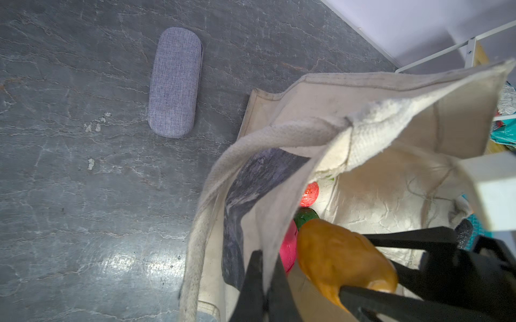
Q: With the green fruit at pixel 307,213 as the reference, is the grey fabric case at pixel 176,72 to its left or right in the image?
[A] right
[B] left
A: B
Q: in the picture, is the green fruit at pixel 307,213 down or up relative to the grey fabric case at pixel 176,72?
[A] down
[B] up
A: A
